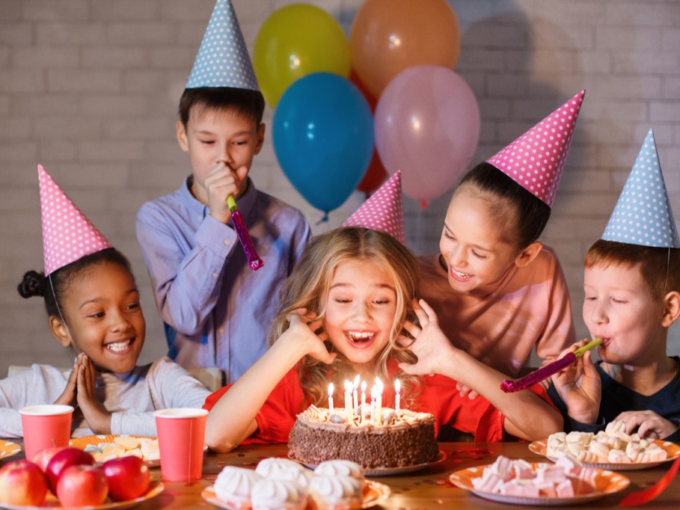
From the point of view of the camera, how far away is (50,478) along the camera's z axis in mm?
1325

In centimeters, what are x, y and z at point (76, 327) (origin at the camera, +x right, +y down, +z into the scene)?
(-67, 18, 227)

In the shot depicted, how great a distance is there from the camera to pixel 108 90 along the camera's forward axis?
151 inches

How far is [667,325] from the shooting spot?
82.1 inches

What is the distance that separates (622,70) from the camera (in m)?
3.87

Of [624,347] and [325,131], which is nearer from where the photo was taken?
[624,347]

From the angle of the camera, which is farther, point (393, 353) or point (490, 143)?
point (490, 143)

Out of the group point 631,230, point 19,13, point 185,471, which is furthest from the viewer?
point 19,13

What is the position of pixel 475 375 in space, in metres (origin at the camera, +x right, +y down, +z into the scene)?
(0.29, 0.26, 1.93)

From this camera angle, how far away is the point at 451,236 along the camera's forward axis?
7.19 ft

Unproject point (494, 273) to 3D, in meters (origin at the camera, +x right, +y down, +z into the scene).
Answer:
(0.38, 0.04, 2.20)

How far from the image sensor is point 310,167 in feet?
9.73

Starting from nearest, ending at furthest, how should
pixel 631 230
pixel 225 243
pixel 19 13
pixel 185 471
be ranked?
pixel 185 471, pixel 631 230, pixel 225 243, pixel 19 13

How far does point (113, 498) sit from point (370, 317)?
2.69 ft

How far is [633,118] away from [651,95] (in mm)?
130

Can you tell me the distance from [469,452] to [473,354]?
1.86 feet

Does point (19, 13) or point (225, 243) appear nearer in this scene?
point (225, 243)

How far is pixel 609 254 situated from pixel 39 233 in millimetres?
2640

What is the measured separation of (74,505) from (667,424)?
1.24 metres

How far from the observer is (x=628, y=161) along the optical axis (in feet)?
12.8

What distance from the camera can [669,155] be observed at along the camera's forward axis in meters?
3.91

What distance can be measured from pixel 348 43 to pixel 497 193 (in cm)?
141

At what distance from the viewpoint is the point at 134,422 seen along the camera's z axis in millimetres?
2058
